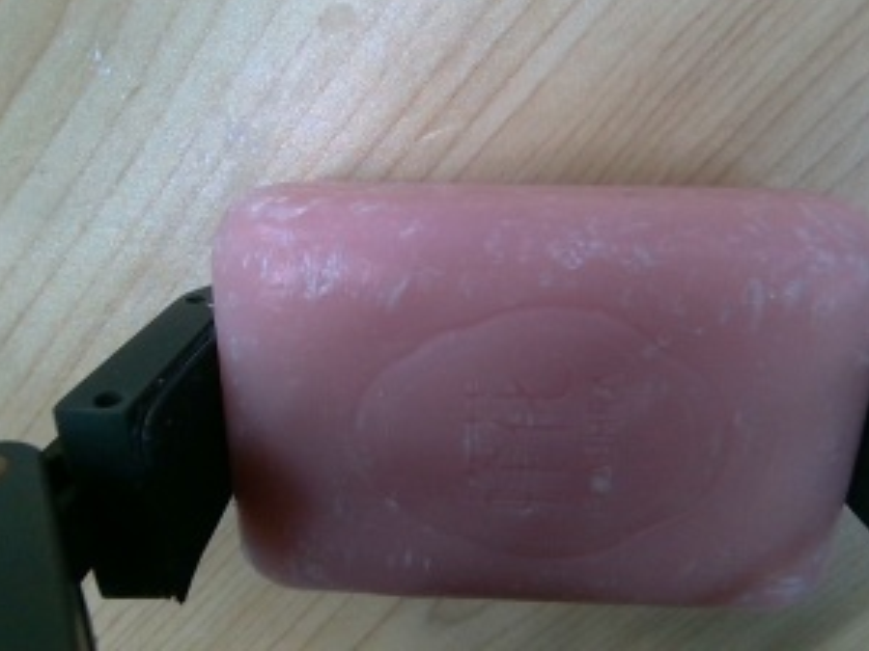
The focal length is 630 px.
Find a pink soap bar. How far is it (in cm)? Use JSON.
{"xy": [548, 371], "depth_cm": 6.2}
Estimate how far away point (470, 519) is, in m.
0.068
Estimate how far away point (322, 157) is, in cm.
9.4
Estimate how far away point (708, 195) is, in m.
0.064
